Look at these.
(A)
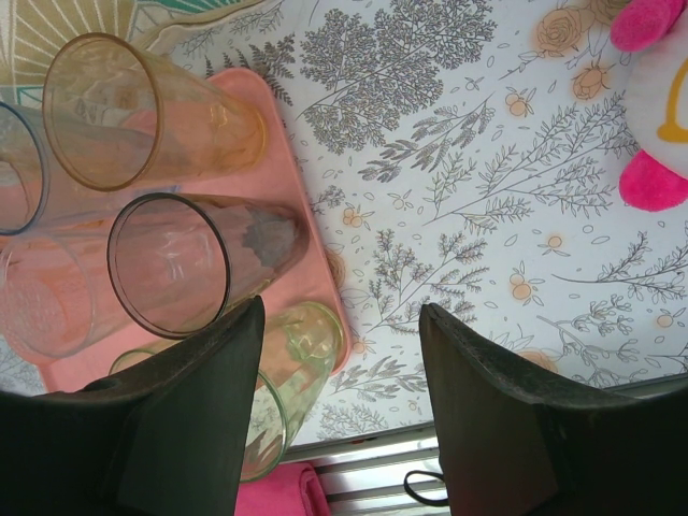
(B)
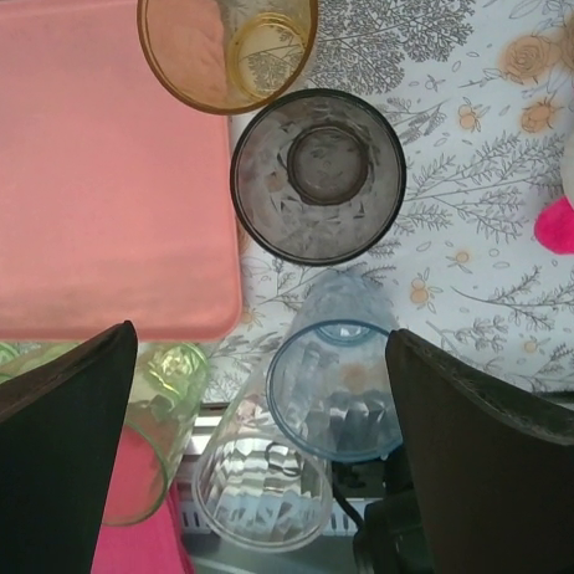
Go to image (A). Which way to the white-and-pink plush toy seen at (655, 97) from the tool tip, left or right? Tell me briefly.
I'd say right.
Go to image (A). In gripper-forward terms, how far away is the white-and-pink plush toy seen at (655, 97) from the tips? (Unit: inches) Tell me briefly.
Approx. 5.0 in.
